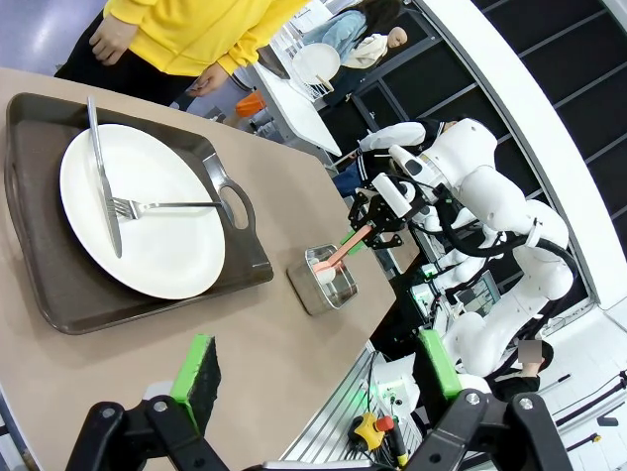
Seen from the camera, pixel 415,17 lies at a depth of 3.83 metres.
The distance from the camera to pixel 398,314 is 2.05 metres.
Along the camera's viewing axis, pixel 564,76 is 3.15 metres out.
